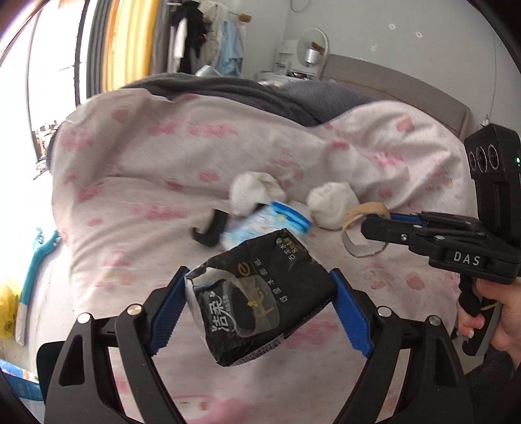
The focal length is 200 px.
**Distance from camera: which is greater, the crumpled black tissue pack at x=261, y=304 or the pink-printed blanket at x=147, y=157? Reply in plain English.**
Out of the crumpled black tissue pack at x=261, y=304 and the pink-printed blanket at x=147, y=157, the one further from the camera is the pink-printed blanket.

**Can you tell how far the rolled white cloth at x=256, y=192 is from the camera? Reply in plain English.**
The rolled white cloth at x=256, y=192 has a depth from the camera of 22.7 centimetres.

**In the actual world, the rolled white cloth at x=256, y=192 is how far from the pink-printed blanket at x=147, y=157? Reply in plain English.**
The pink-printed blanket at x=147, y=157 lies at a distance from the rolled white cloth at x=256, y=192 of about 18.0 centimetres.

